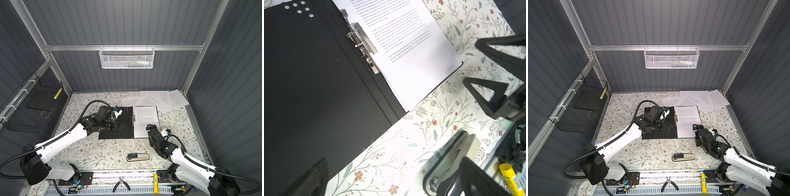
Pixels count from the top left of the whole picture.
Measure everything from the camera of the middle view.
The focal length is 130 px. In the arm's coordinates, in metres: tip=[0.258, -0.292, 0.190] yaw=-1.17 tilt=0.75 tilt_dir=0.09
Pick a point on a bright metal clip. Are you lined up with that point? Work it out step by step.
Bright metal clip: pixel (362, 43)
Spot straight below the gripper: (368, 139)
Gap right in the image: about -0.020 m
Gap up in the image: about 0.186 m
Image right, in the arm's axes = (cos(yaw), sin(yaw)) = (cos(-1.17), sin(-1.17)) = (0.390, -0.921)
Image up, in the arm's axes = (-sin(yaw), cos(yaw)) = (0.921, 0.390)
Move = gap right * image right + gap up * image up = -0.020 * (0.390, -0.921) + 0.186 * (0.921, 0.390) = (0.164, 0.091) m
New position = tip + move = (0.258, -0.292) + (0.164, 0.091) = (0.422, -0.201) m
Distance to move = sqrt(0.164^2 + 0.091^2) = 0.188 m
Lined up (within 0.02 m)? 0.188 >= 0.02, so no
